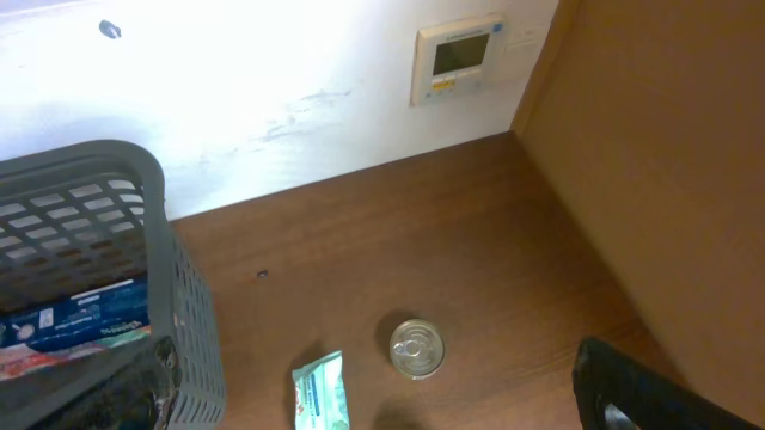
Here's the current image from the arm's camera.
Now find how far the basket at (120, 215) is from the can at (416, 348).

15.7 in

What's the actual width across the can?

2.9 in

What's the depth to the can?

20.6 in

